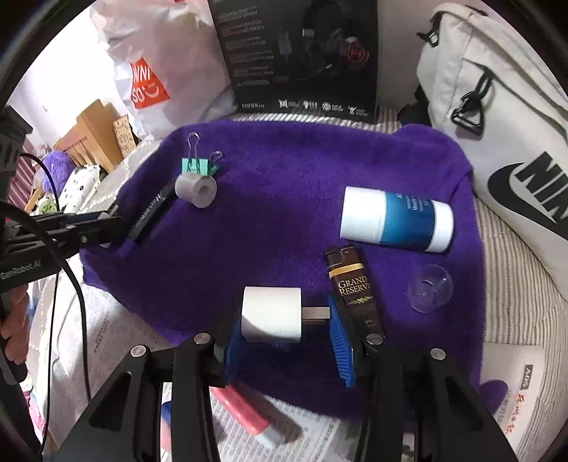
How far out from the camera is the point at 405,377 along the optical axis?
0.203 ft

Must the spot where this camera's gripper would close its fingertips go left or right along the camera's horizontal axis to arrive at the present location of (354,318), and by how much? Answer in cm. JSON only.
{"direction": "right", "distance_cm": 2.8}

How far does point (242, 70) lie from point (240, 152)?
14.2 cm

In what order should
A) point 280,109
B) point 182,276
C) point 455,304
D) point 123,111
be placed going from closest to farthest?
1. point 455,304
2. point 182,276
3. point 280,109
4. point 123,111

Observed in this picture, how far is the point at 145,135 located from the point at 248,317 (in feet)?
1.35

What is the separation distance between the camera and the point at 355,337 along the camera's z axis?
0.08 m

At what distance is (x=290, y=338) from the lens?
0.10 m

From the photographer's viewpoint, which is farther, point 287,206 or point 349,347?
point 287,206

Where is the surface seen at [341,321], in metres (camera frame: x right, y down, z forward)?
(0.023, 0.035, 0.090)

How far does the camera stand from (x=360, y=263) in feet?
0.43

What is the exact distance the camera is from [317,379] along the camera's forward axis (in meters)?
0.11

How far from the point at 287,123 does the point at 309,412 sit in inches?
9.39

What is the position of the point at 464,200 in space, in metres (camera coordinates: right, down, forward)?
(0.133, -0.032, 0.124)

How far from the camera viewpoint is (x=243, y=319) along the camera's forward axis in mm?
97

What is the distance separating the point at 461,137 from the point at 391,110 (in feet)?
0.58

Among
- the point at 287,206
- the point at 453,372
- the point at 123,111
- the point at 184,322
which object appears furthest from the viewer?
the point at 123,111

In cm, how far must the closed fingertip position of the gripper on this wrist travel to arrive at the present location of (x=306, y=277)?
2.1

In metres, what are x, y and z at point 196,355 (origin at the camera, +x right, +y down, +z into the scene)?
(-0.033, 0.040, 0.065)

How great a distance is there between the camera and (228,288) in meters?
0.15

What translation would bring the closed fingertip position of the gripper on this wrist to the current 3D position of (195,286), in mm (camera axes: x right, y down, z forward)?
(-71, -3, 21)

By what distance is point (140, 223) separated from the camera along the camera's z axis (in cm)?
18.4

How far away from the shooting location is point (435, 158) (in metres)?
0.15

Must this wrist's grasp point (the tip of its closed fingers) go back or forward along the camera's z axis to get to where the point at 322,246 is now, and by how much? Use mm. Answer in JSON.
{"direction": "forward", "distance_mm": 24}

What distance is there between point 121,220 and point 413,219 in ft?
0.67

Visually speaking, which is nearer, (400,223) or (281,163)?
(400,223)

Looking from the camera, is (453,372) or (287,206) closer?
(453,372)

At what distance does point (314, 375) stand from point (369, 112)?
0.940 ft
